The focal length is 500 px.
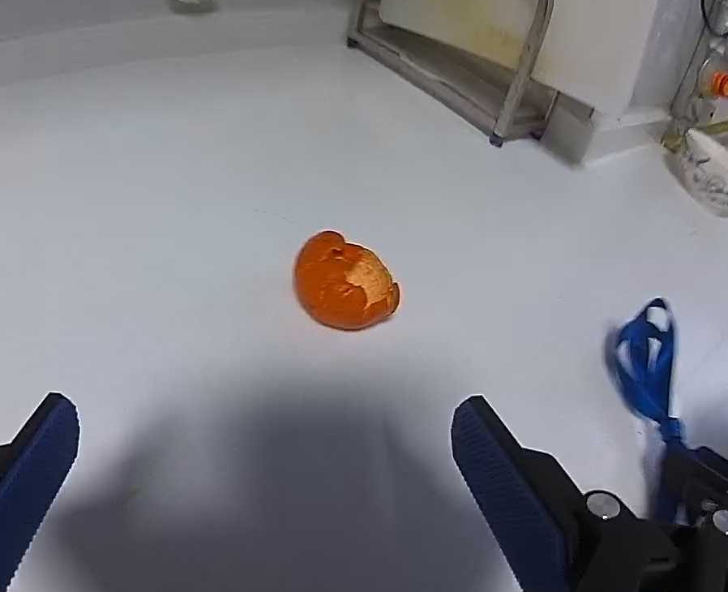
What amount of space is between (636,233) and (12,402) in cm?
44.2

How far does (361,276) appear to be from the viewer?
210 millimetres

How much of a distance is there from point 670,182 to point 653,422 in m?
0.386

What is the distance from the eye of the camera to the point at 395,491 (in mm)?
179

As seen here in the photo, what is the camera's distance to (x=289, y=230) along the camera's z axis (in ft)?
0.860

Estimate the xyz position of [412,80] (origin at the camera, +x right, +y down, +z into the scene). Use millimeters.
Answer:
(54, -209, 457)

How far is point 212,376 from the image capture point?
0.190m

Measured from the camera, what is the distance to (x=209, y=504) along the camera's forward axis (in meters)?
0.156

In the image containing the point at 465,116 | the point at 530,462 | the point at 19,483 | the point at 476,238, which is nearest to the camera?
the point at 19,483

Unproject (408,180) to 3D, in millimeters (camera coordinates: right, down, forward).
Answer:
(32, -77, 330)

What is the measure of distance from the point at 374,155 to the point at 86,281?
0.706 ft

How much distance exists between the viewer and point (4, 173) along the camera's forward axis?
0.767 ft

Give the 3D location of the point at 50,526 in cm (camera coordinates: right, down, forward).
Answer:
(-10.0, 8.1, 13.0)

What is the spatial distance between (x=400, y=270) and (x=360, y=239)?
0.029 m

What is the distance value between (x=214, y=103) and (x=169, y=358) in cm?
23.1

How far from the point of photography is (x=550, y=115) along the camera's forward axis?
432 millimetres

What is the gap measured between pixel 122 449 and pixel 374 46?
454 mm

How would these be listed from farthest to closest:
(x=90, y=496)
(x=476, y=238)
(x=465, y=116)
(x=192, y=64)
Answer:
(x=465, y=116), (x=192, y=64), (x=476, y=238), (x=90, y=496)

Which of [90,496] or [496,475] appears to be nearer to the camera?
[496,475]

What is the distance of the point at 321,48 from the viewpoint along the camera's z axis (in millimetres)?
475

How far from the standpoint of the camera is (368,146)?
348 mm

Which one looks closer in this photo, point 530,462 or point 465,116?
point 530,462

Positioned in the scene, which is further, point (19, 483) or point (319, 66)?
point (319, 66)
